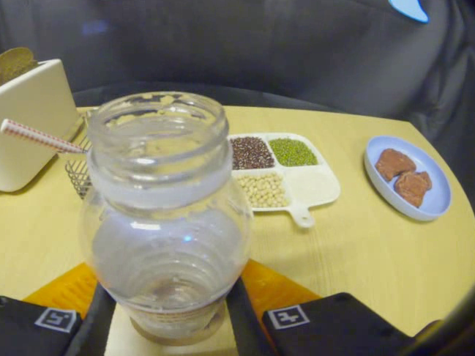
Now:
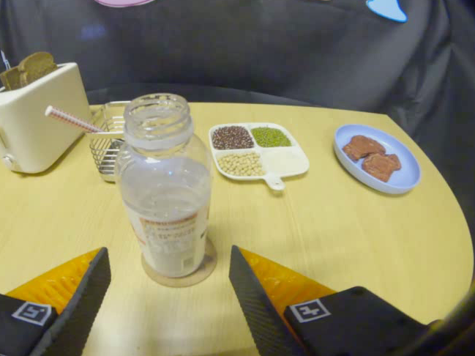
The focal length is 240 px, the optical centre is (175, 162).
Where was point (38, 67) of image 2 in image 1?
[13, 66]
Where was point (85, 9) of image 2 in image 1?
[78, 0]
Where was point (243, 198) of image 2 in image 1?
[262, 237]
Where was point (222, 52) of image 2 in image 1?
[231, 47]
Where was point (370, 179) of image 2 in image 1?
[405, 204]
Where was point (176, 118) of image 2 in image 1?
moved
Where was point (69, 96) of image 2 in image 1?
[51, 98]
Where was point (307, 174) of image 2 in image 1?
[336, 201]
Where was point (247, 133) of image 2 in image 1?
[264, 147]
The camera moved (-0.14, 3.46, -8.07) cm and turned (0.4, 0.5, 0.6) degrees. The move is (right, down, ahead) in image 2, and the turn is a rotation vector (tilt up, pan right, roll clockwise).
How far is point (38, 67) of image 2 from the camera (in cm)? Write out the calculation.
Same point in image 1: (13, 66)
Lens distortion: too large to triangulate
Depth ~ 38.5 cm
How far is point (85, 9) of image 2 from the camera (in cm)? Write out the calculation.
Same point in image 1: (78, 0)
Lens distortion: too large to triangulate
Depth ~ 57.2 cm
